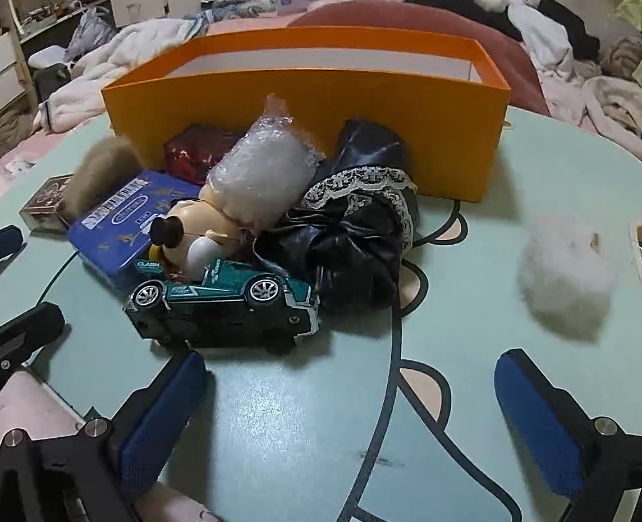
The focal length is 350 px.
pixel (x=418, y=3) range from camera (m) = 0.791
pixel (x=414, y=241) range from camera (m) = 0.157
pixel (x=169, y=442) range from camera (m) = 0.081
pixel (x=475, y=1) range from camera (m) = 0.719
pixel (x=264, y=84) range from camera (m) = 0.144
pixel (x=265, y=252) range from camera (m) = 0.128
